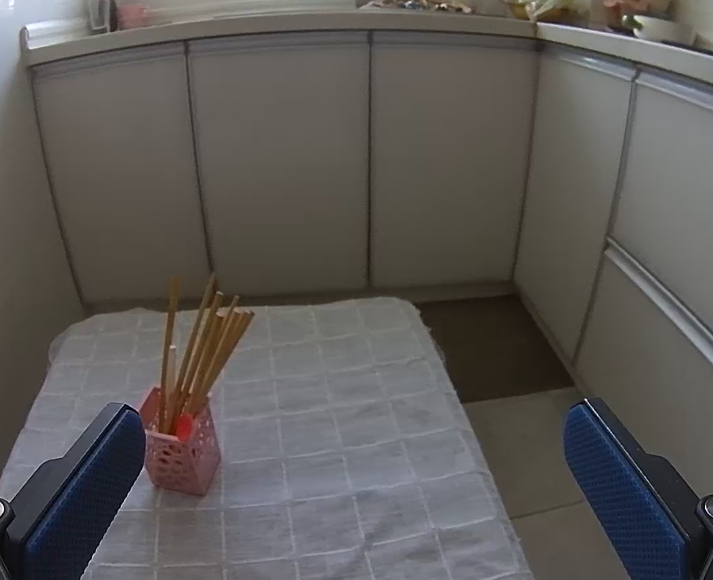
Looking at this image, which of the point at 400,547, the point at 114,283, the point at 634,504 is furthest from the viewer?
the point at 114,283

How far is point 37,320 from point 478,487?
0.964 meters

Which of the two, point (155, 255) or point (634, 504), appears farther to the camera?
point (155, 255)

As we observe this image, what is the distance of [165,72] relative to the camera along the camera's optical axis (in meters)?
0.922

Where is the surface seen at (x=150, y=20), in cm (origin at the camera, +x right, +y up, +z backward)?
(-60.6, 77.5, -120.6)

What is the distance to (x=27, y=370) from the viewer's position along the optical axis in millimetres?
886

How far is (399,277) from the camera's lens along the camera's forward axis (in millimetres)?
1267

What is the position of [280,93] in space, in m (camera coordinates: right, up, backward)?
(-0.161, 0.411, -0.983)

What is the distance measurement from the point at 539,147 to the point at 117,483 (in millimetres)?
1159

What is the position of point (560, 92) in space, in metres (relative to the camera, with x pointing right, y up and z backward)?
(0.434, 0.412, -0.930)

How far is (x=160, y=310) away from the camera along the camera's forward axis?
4.042 ft

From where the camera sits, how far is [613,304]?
83.6cm

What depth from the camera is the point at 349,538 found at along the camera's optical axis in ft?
1.506

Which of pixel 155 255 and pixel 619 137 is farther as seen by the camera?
pixel 155 255

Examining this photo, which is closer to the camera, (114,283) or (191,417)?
(191,417)

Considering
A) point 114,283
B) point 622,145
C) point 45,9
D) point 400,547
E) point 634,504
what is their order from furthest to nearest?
point 114,283 → point 45,9 → point 622,145 → point 400,547 → point 634,504

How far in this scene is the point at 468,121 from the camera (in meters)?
1.064

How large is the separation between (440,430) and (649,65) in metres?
0.640

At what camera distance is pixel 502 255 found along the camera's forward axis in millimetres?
1270

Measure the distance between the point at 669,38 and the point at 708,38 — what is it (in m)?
0.312

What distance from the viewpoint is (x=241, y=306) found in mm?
1249

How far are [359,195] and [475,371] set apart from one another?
49.1 centimetres

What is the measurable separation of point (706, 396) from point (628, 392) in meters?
0.212
